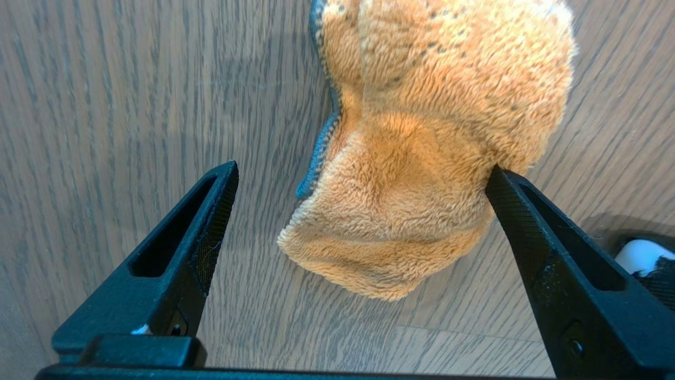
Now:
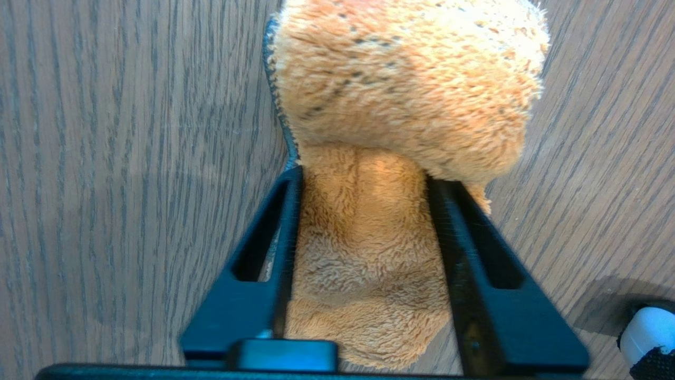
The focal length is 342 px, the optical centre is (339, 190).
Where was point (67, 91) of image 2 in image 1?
[111, 53]
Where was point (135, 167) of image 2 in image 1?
[174, 121]
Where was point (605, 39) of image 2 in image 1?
out of view
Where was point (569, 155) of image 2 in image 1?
[570, 101]
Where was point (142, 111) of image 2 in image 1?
[177, 69]
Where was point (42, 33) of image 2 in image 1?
[86, 0]
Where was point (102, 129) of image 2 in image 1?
[143, 88]
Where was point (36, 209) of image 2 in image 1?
[91, 162]
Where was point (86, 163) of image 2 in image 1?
[131, 119]
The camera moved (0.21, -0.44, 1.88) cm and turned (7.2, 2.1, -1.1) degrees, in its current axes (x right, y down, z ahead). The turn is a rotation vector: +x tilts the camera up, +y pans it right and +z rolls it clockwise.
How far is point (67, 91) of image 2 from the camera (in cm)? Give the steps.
In image 1: (111, 53)
Lens distortion: small
Corrected for the turn = (111, 53) rotated by (-7.2, -2.1, 1.1) degrees = (105, 94)
Parallax in x = 105 - 67 = 38 px
Pixels from centre = 105 - 339 = -234 px
Depth = (focal length * move right - pixels from centre * move ahead) / parallax = (342 * 0.21 - (-234) * 1.88) / 38 = (71.82 - (-439.92)) / 38 = 511.74 / 38 = 13.5 cm
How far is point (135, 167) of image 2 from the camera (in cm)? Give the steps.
In image 1: (174, 121)
Lens distortion: small
Corrected for the turn = (174, 121) rotated by (-7.2, -2.1, 1.1) degrees = (162, 161)
Parallax in x = 162 - 135 = 27 px
Pixels from centre = 162 - 339 = -177 px
Depth = (focal length * move right - pixels from centre * move ahead) / parallax = (342 * 0.21 - (-177) * 1.88) / 27 = (71.82 - (-332.76)) / 27 = 404.58 / 27 = 15.0 cm
